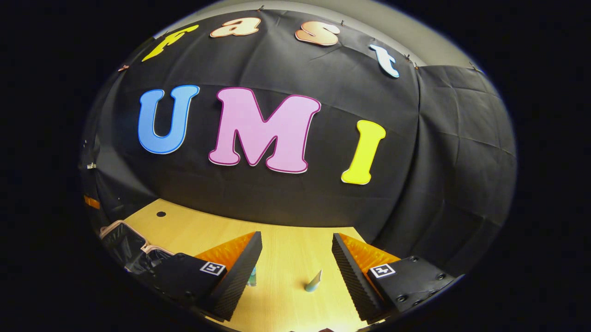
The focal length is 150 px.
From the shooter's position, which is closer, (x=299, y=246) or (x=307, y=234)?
(x=299, y=246)

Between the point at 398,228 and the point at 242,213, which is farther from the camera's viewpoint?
the point at 398,228

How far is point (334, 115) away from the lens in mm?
480

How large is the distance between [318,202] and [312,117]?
37.7 cm

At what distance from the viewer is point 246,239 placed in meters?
0.121

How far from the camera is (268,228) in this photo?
1.962 ft

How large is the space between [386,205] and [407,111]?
1.921ft

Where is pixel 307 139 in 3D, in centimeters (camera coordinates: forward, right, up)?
(49.0, 3.5, 12.0)

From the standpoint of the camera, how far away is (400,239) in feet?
2.008

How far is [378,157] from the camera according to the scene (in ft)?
1.875

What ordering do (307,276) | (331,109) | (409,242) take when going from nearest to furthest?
(307,276)
(331,109)
(409,242)

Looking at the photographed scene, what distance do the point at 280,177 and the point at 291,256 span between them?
0.338 meters

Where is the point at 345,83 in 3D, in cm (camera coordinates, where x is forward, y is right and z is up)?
(44.9, 18.3, 37.3)

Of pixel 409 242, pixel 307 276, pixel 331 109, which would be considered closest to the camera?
pixel 307 276

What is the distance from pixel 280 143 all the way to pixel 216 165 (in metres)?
0.241

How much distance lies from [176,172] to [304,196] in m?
0.535

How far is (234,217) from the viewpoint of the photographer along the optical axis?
0.580 meters

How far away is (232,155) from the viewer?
1.506ft

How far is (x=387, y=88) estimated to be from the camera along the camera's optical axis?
48.1cm

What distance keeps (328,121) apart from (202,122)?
43.6 cm

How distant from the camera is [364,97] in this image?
0.479 meters

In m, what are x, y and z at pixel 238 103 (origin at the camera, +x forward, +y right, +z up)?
(0.404, -0.189, 0.246)

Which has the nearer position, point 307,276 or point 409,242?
point 307,276
